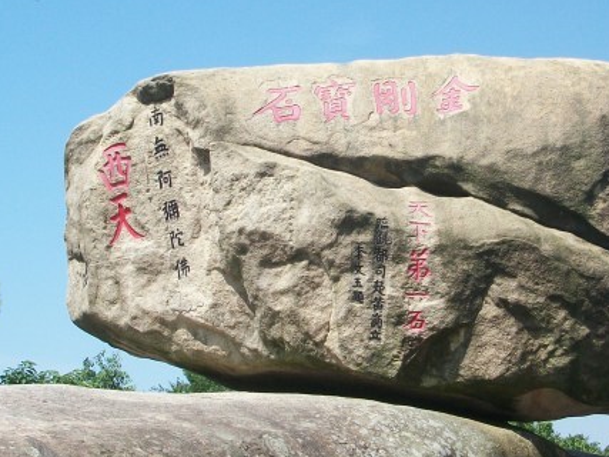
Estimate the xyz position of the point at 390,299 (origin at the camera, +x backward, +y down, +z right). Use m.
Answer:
(-8.98, 0.47, 0.58)

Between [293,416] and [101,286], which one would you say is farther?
[101,286]

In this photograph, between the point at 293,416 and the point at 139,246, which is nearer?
the point at 293,416

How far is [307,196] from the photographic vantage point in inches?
354

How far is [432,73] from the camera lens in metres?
9.39

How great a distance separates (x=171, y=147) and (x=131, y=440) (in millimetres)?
3136

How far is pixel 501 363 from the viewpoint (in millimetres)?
9109

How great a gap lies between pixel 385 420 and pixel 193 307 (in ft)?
5.83

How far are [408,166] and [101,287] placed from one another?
247 cm

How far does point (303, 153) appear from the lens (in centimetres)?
921

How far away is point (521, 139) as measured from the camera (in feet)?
29.9

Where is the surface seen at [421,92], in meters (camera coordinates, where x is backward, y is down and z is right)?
(-9.32, -0.95, 0.82)

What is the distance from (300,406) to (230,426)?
32.9 inches

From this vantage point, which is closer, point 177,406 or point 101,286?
point 177,406

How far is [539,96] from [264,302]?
93.1 inches

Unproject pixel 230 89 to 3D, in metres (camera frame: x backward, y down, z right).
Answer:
(-9.46, -0.99, -0.53)

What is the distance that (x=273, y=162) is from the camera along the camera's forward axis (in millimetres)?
9150

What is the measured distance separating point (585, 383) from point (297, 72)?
2.99 m

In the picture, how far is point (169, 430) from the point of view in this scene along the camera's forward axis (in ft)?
23.8

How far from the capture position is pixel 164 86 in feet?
31.9

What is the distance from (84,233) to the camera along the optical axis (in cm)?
996
